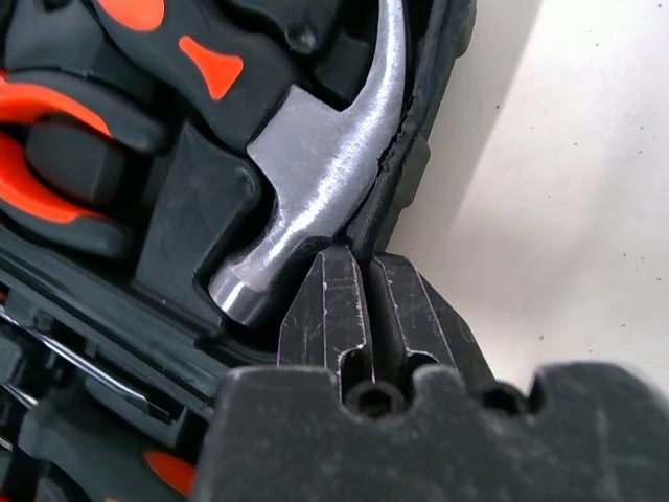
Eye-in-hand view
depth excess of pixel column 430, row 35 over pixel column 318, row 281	0.024 meters
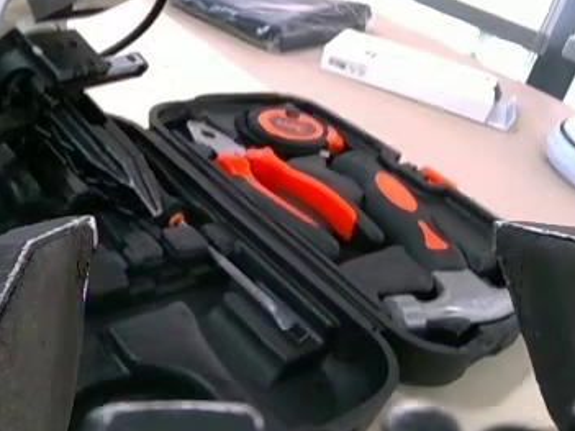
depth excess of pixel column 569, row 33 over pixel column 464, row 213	0.451 meters
